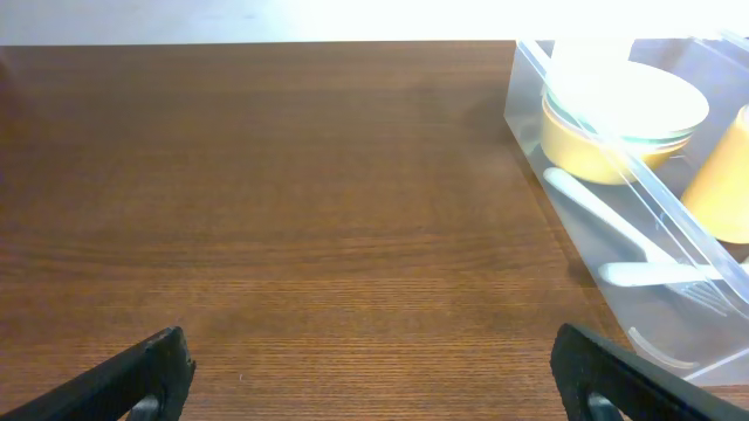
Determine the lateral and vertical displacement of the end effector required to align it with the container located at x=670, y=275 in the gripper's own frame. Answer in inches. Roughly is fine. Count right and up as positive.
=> 6, -2
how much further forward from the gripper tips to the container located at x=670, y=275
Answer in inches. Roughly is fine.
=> 4
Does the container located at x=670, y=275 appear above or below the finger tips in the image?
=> above
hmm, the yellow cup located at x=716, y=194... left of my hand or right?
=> right
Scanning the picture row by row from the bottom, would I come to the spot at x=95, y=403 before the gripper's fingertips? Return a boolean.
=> true
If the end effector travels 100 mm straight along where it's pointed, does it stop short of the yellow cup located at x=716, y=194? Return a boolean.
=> true
